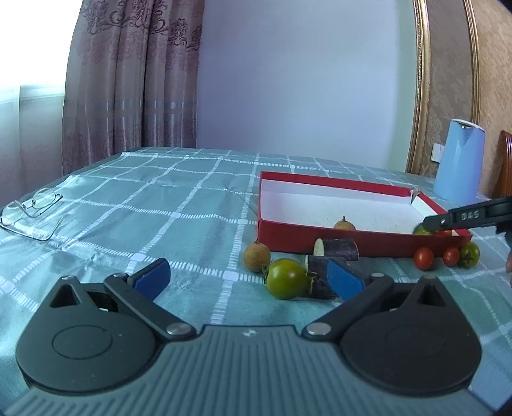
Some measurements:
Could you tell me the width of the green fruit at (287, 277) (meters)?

~0.031 metres

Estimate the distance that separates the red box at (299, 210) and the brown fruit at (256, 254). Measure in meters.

~0.156 metres

